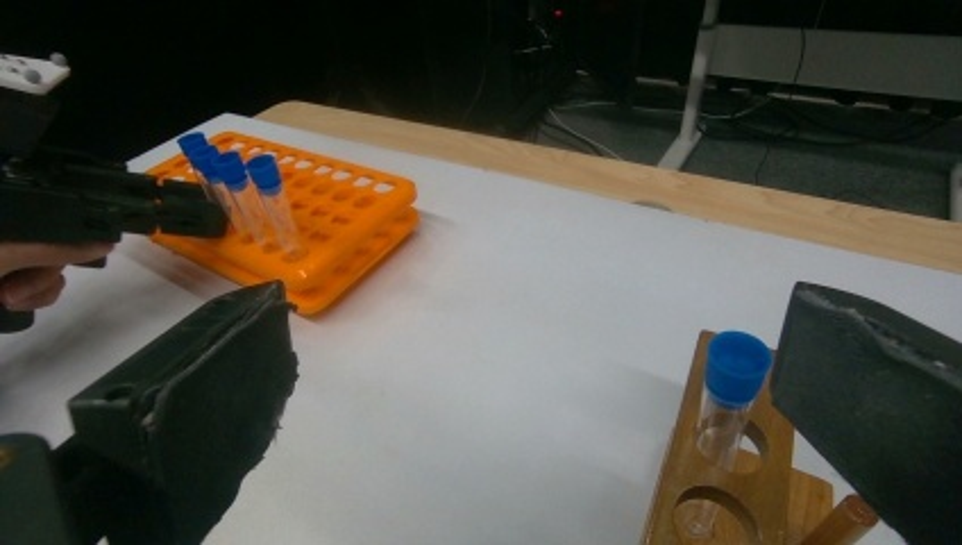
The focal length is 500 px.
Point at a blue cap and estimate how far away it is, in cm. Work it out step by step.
Location: (740, 355)
Edges: (738, 332), (738, 405)
Apparent span = 405 - 332 = 73 px
Real span: about 2.0 cm
Distance from the camera = focal length * real span / apparent span = 500 * 2.0 / 73 = 13.7 cm
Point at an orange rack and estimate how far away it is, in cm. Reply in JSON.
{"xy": [352, 210], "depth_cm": 35.2}
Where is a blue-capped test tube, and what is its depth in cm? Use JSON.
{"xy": [262, 164], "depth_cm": 27.4}
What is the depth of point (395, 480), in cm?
24.8
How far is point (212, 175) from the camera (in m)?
0.297
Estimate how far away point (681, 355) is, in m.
0.289
